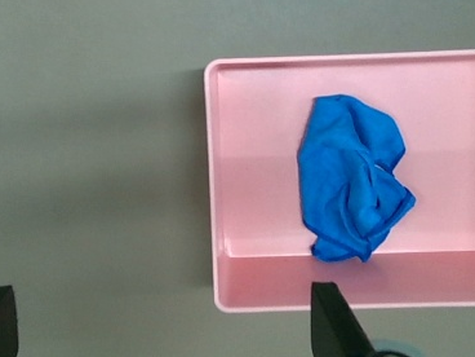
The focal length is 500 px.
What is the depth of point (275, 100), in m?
0.54
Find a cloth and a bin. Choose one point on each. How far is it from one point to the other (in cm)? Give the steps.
Cloth: at (353, 176), depth ≈ 51.1 cm
Bin: at (389, 290), depth ≈ 48.2 cm
Offset in the image plane ≈ 11.0 cm
Depth offset = 51.1 - 48.2 = 2.9 cm
Straight-line distance = sqrt(offset in the image plane^2 + depth offset^2) = sqrt(11.0^2 + 2.9^2) = 11.4 cm
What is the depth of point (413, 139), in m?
0.54
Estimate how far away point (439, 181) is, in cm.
54.4
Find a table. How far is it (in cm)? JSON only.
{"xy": [156, 304], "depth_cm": 57.7}
